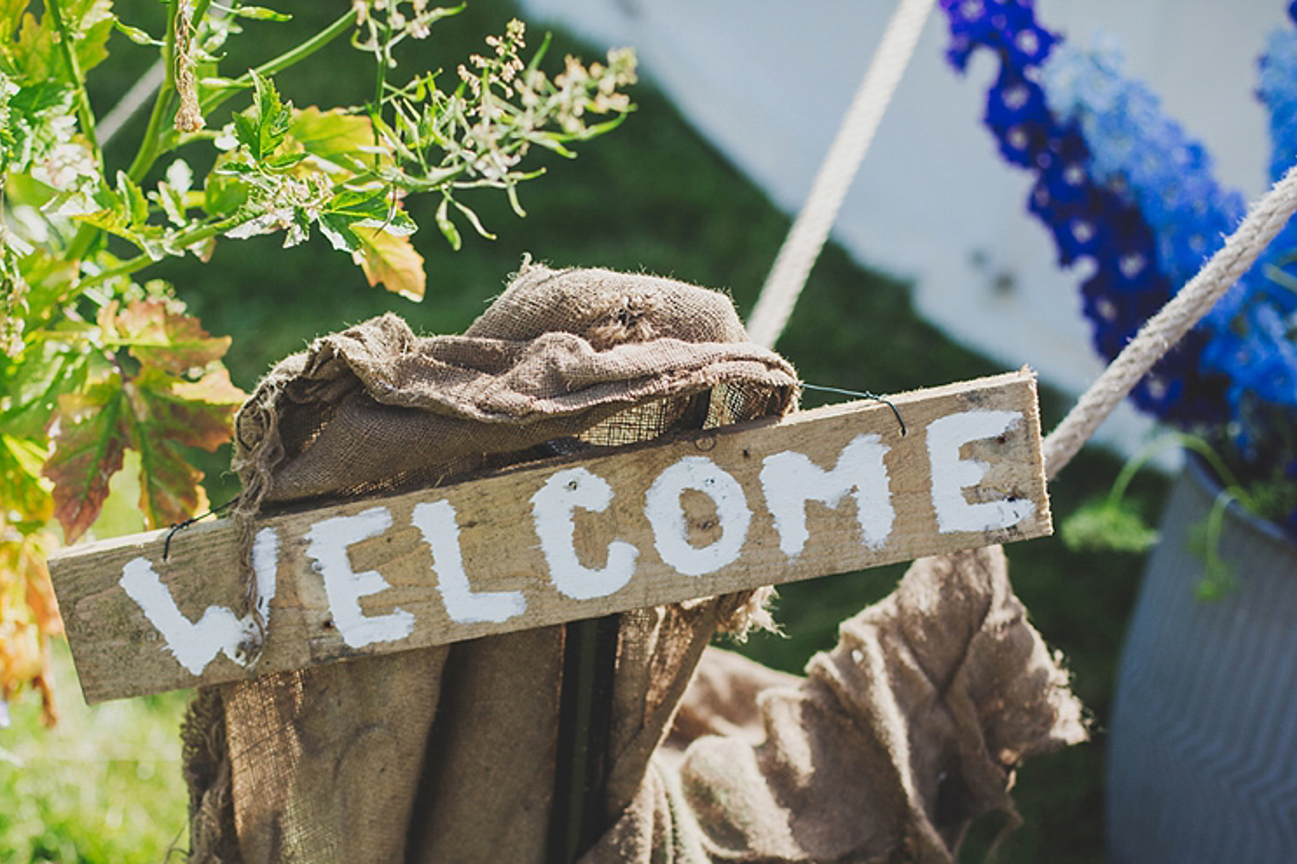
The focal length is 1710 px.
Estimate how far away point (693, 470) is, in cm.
79.2
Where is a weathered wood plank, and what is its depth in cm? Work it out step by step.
Position in the image: (568, 538)
Endpoints: (72, 629), (1036, 454)
Apparent size = sqrt((1036 - 72)^2 + (629 - 454)^2) = 980 px
Actual size: about 45.7 cm
Distance from the camera = focal length * actual size / apparent size = 1710 * 45.7 / 980 = 79.7 cm
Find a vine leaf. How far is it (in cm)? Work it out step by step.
Position in the image: (142, 432)
Endpoints: (53, 493), (233, 386)
Apparent size = sqrt((233 - 53)^2 + (493 - 386)^2) = 209 px
Actual size: about 11.5 cm
Distance from the camera = focal length * actual size / apparent size = 1710 * 11.5 / 209 = 94.1 cm
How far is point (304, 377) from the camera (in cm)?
78.0
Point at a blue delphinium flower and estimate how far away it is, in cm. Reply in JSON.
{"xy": [1179, 213], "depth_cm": 132.3}
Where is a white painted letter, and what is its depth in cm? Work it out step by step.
Position in the image: (213, 618)
Endpoints: (145, 618), (271, 597)
Apparent size = sqrt((271 - 145)^2 + (618 - 597)^2) = 128 px
Actual size: about 6.0 cm
Distance from the camera = focal length * actual size / apparent size = 1710 * 6.0 / 128 = 80.2 cm
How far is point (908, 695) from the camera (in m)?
0.964
